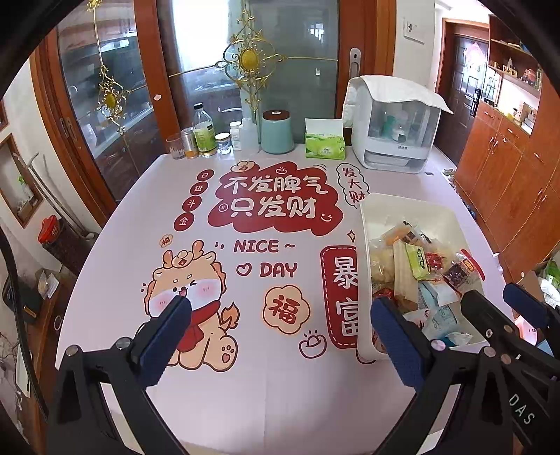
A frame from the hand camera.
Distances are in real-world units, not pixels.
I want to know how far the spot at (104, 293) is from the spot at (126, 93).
roughly 81.8 cm
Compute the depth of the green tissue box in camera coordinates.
Close to 63.3 cm.
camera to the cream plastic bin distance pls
Close to 40.9 cm.
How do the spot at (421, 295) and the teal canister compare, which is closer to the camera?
Should be the spot at (421, 295).
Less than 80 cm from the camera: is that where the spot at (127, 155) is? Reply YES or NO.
NO.
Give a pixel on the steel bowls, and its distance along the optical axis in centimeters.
No steel bowls in view, so I can't say.
